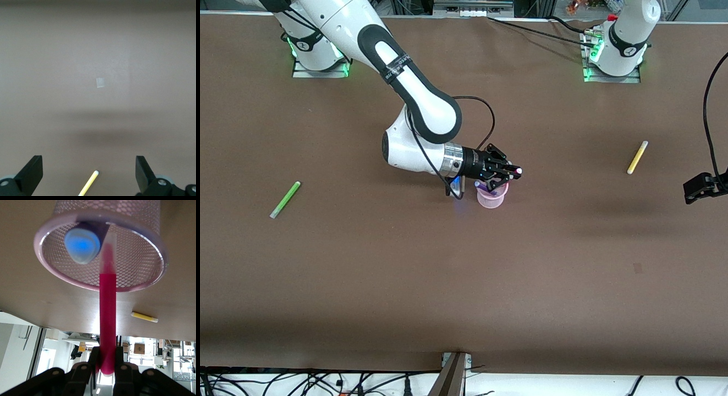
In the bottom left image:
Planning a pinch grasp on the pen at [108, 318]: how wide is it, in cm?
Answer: 1.3 cm
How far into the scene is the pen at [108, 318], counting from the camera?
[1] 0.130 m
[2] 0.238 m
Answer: 1
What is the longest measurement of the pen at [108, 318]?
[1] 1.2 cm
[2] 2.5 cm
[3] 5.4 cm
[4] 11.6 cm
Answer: 4
